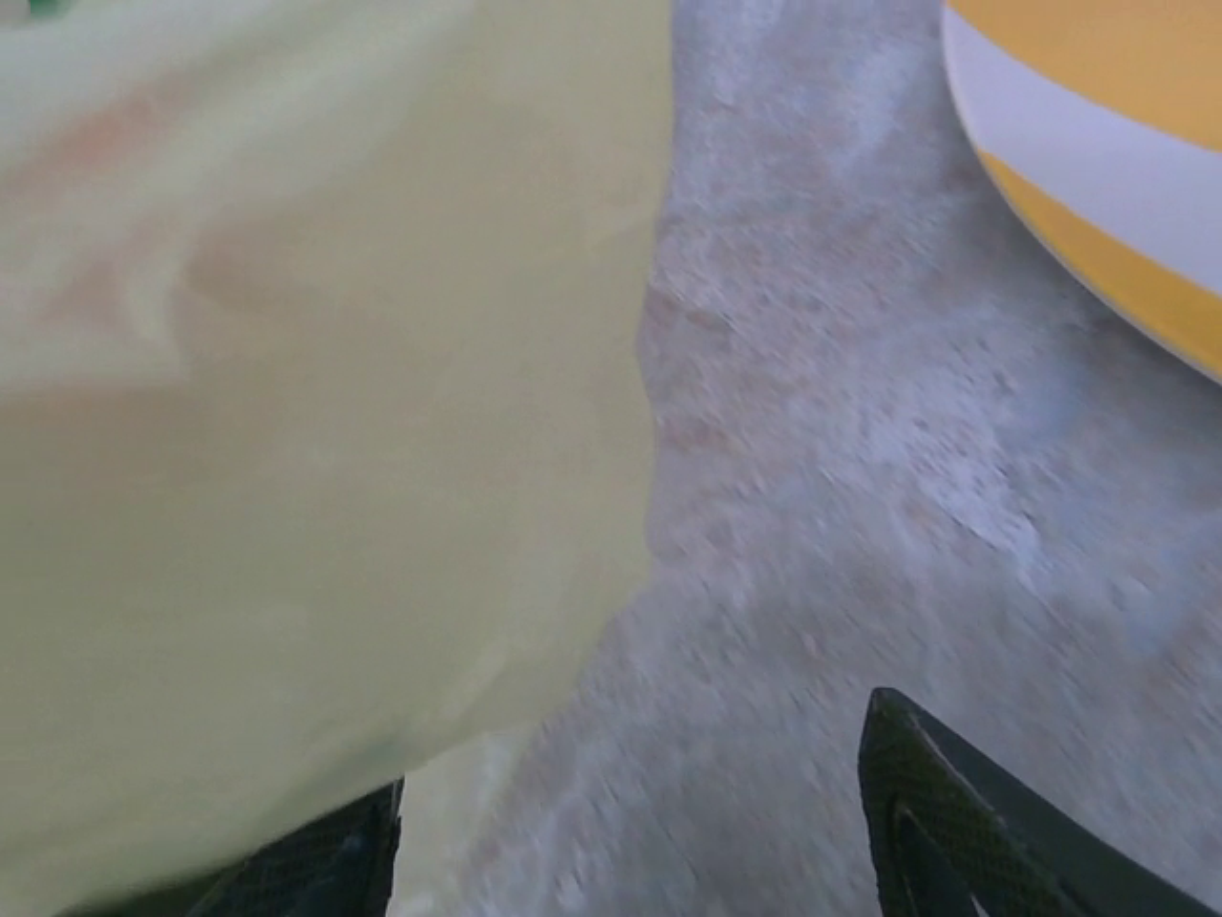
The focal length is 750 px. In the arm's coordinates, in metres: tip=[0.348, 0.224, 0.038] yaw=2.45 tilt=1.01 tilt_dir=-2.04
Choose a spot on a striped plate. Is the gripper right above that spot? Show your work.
Striped plate: pixel (1108, 153)
Spot straight below the gripper: (692, 762)
Offset right in the picture: about 0.085 m
Offset up in the picture: about 0.099 m
Picture right, in the arm's axes = (cos(yaw), sin(yaw)) = (cos(2.45), sin(2.45)) = (-0.770, 0.638)
Picture up, in the arm's axes = (-sin(yaw), cos(yaw)) = (-0.638, -0.770)
Move = offset right * picture right + offset up * picture up = 0.085 * (-0.770, 0.638) + 0.099 * (-0.638, -0.770) = (-0.129, -0.022) m
Target = tip + move = (0.348, 0.224) + (-0.129, -0.022) = (0.219, 0.202) m
Distance to move = sqrt((-0.129)^2 + (-0.022)^2) = 0.131 m
Lined up (within 0.02 m)? 0.131 >= 0.02, so no
